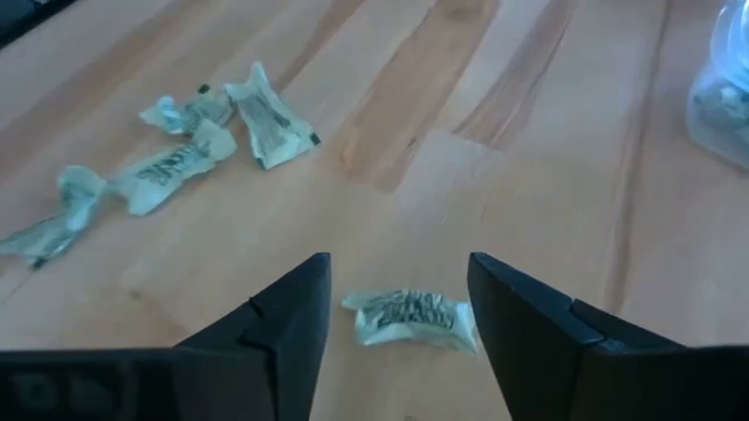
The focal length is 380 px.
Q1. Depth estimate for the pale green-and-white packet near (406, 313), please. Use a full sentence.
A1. The distance between the lens and the pale green-and-white packet near (406, 313) is 14.1 cm.

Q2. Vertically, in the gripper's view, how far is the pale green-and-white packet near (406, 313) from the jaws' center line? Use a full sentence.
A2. The TCP, moving up or down in the tool frame to center on the pale green-and-white packet near (406, 313), needs to go 3.0 cm down.

